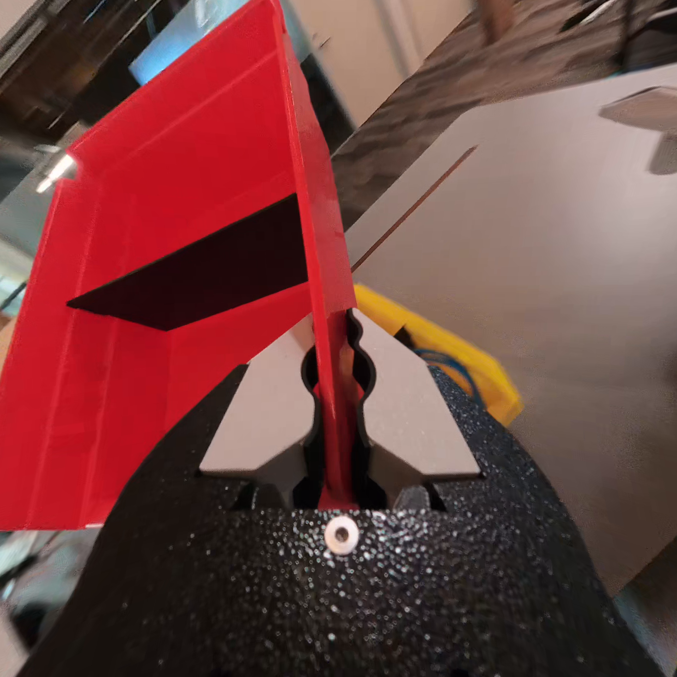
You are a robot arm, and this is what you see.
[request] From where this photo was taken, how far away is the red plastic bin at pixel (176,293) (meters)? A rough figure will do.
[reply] Roughly 0.21 meters.
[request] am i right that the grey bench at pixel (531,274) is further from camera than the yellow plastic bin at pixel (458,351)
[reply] Yes.
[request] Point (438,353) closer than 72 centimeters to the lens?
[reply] Yes.
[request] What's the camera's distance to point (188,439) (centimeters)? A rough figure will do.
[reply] Roughly 7 centimeters.
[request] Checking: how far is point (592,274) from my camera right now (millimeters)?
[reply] Roughly 347 millimeters.
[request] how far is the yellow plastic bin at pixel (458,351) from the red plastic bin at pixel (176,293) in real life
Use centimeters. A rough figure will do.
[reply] Roughly 27 centimeters.
